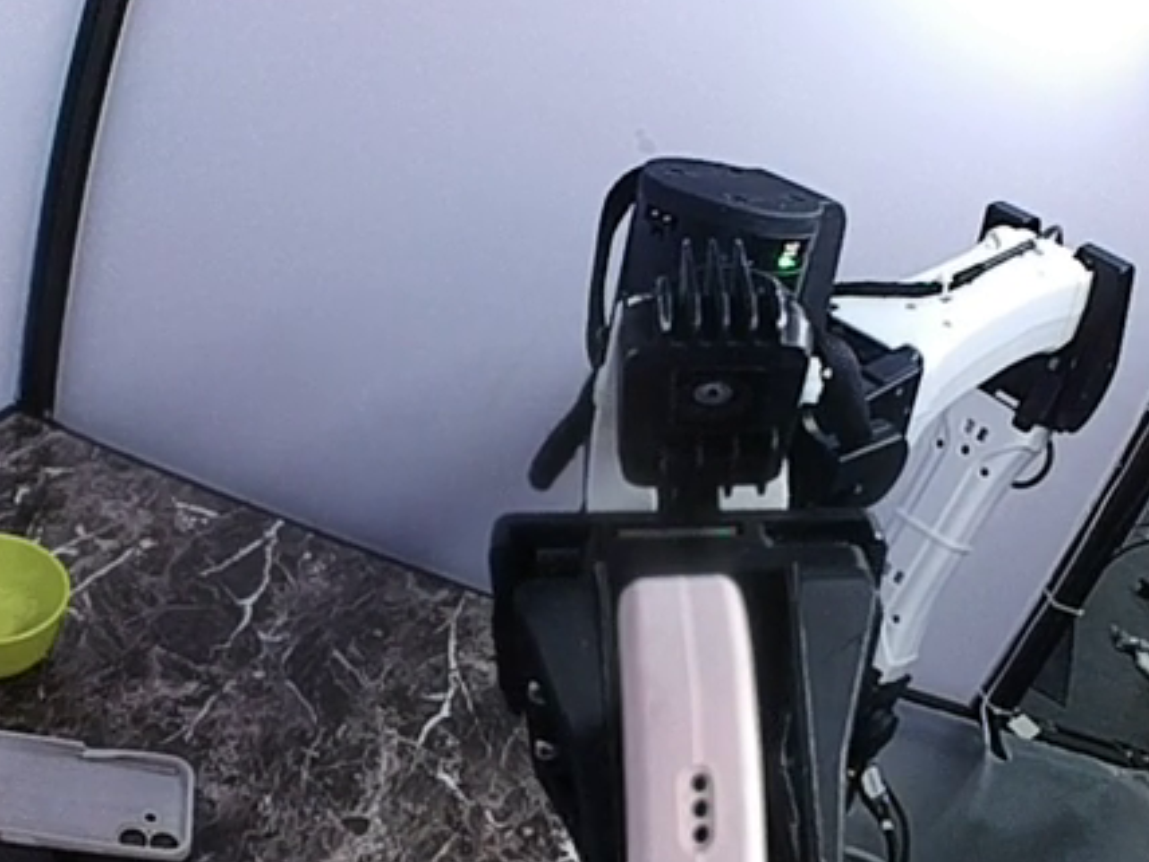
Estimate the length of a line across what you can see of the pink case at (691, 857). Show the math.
Physical span ~ 1.2 cm
Endpoints: (630, 859), (767, 855)
Span in pixels = sqrt((767 - 630)**2 + (859 - 855)**2) = 137 px
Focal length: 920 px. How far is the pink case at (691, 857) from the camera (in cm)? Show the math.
Depth = focal length * physical span / span in pixels = 920 * 1.2 / 137 = 8.1 cm
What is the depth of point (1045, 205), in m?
0.688
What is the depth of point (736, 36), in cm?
64.8
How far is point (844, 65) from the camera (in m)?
0.653
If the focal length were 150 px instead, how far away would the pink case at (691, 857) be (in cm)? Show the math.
Depth = focal length * physical span / span in pixels = 150 * 1.2 / 137 = 1.3 cm
